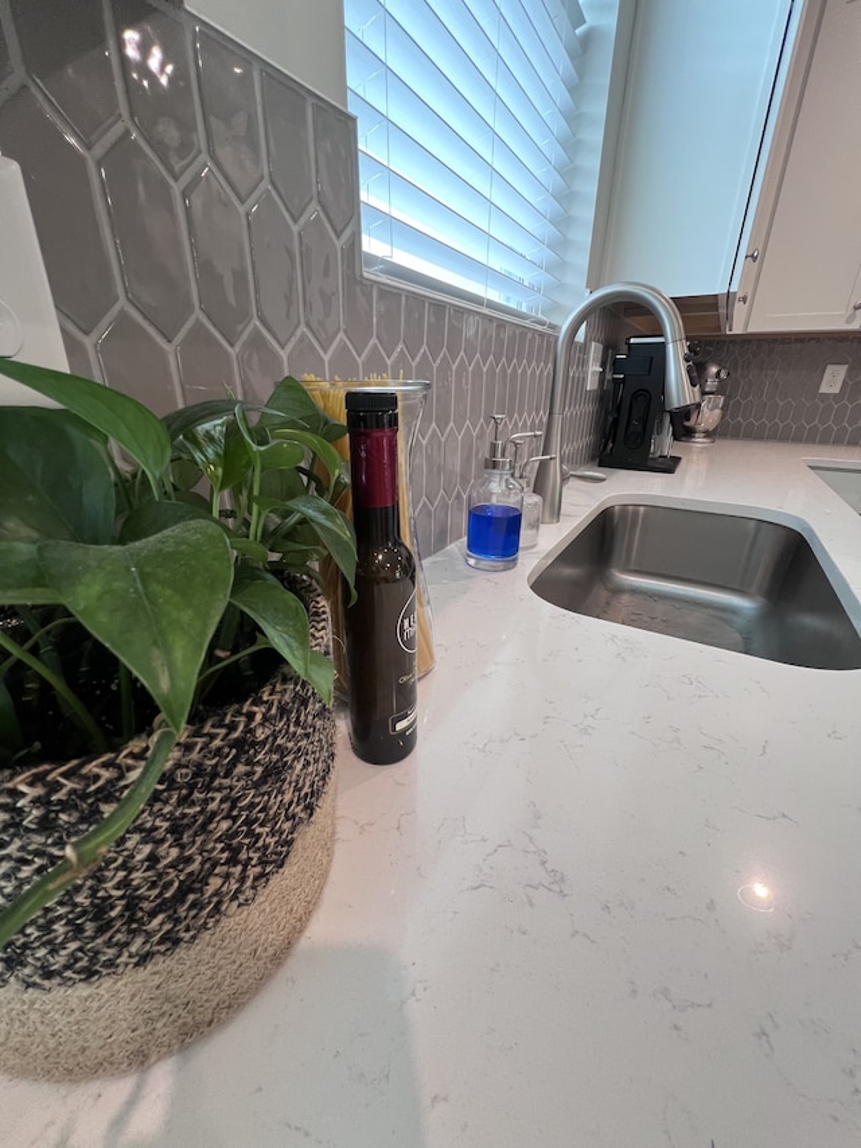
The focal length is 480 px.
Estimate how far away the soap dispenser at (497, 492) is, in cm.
78.0
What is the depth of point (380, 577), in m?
0.346
